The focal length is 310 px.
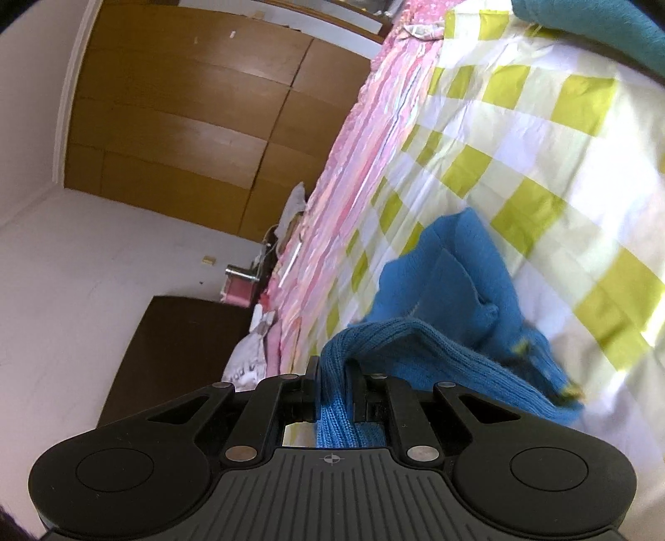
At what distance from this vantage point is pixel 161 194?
2.198 metres

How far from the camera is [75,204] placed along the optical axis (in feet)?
6.176

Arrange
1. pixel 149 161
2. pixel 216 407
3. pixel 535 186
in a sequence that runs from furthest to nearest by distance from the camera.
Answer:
pixel 149 161 → pixel 535 186 → pixel 216 407

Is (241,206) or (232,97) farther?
(241,206)

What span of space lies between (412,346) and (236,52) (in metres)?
2.336

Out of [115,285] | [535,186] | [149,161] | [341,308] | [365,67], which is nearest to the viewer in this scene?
[535,186]

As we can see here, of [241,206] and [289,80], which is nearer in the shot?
[289,80]

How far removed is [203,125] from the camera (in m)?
1.911

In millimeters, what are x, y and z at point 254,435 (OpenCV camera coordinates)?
(-18, 33, 63)

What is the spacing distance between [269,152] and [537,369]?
2289mm

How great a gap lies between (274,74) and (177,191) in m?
1.191

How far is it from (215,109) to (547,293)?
7.679 feet

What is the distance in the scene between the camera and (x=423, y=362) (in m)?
0.133

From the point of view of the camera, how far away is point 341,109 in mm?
1948

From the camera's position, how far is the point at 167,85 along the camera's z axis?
65.96 inches

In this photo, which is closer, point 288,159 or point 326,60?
point 326,60

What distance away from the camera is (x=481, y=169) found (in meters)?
0.275

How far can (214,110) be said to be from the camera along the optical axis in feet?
6.107

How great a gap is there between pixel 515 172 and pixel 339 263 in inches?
17.47

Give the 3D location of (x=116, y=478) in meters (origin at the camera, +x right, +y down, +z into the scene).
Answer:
(-0.042, 0.036, 0.040)

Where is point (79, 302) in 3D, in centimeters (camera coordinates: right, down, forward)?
(-147.2, 7.9, 135.4)

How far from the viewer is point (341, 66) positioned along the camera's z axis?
176.3 centimetres

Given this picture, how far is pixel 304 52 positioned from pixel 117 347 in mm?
2162
